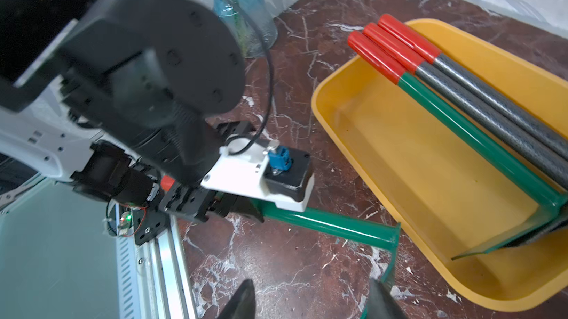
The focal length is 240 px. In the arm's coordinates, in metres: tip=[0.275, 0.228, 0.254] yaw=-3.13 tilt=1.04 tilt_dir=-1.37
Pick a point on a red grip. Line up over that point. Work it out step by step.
Red grip: pixel (394, 27)
Where the gripper would land: (366, 302)
Error right in the picture ≈ 0.091 m
Error up in the picture ≈ 0.349 m
Picture right, in the arm's axes = (cos(yaw), sin(yaw)) = (cos(-3.13), sin(-3.13)) = (-1.000, -0.012)
Picture up, in the arm's axes = (-sin(yaw), cos(yaw)) = (0.012, -1.000)
Move = error right × picture right + error up × picture up = 0.091 × (-1.000, -0.012) + 0.349 × (0.012, -1.000) = (-0.087, -0.350) m
Target = tip + move = (0.275, 0.228) + (-0.087, -0.350) = (0.188, -0.122) m
Distance to move = √((-0.087)² + (-0.350)²) = 0.361 m
Lined up before the move (within 0.02 m)? 0.361 ≥ 0.02, so no
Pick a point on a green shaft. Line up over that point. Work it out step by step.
Green shaft: pixel (534, 186)
Where the gripper would land: (366, 302)
Error right in the picture ≈ 0.203 m
Error up in the picture ≈ 0.109 m
Picture right, in the arm's axes = (cos(yaw), sin(yaw)) = (cos(-3.13), sin(-3.13)) = (-1.000, -0.012)
Picture up, in the arm's axes = (-sin(yaw), cos(yaw)) = (0.012, -1.000)
Move = error right × picture right + error up × picture up = 0.203 × (-1.000, -0.012) + 0.109 × (0.012, -1.000) = (-0.202, -0.111) m
Target = tip + move = (0.275, 0.228) + (-0.202, -0.111) = (0.073, 0.117) m
Distance to move = √((-0.202)² + (-0.111)²) = 0.230 m
Lined up before the move (within 0.02 m)? 0.230 ≥ 0.02, so no
